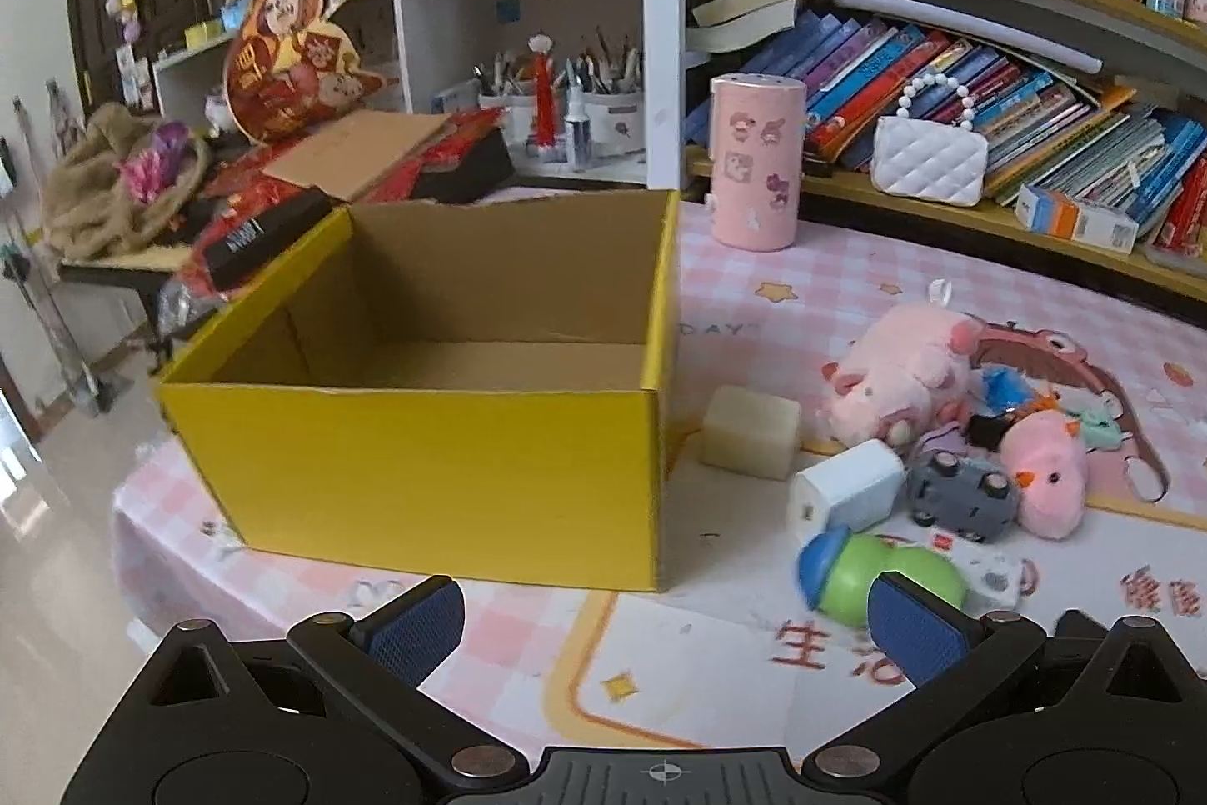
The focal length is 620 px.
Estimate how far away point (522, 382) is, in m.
0.41
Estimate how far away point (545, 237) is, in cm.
39.6
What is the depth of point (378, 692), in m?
0.07
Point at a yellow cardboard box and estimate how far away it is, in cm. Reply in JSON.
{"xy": [434, 437], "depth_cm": 22.5}
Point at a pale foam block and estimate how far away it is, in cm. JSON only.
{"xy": [750, 430], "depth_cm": 33.3}
